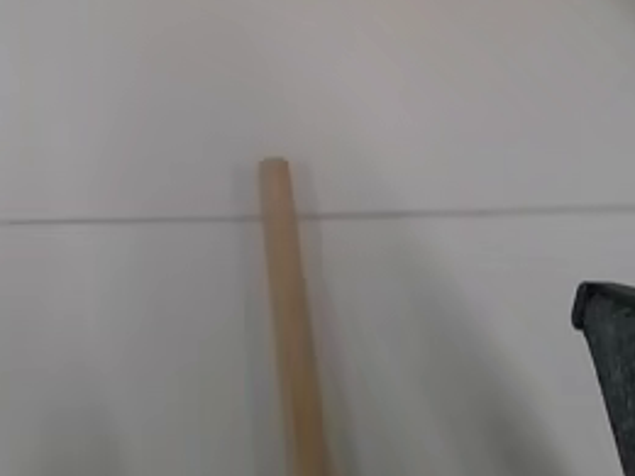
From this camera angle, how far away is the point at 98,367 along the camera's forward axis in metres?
0.19

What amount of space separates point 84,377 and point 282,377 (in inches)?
1.57

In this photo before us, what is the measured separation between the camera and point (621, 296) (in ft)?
0.33

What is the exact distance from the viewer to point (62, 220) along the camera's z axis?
22.0 centimetres

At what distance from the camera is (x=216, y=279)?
0.21 meters

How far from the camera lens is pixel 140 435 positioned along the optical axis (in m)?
0.18

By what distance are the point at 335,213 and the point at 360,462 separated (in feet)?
0.22

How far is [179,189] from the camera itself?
233mm

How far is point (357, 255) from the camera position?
0.733 ft

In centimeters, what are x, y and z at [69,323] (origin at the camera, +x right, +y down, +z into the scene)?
(-5.2, 1.8, 19.8)

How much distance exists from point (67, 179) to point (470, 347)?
0.335 ft

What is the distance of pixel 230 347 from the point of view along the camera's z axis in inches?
7.88

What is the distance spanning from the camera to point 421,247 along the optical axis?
228 mm

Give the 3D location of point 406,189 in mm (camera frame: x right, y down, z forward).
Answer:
(21, -12, 242)

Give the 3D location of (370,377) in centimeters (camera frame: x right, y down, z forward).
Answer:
(1.0, 2.8, 19.9)
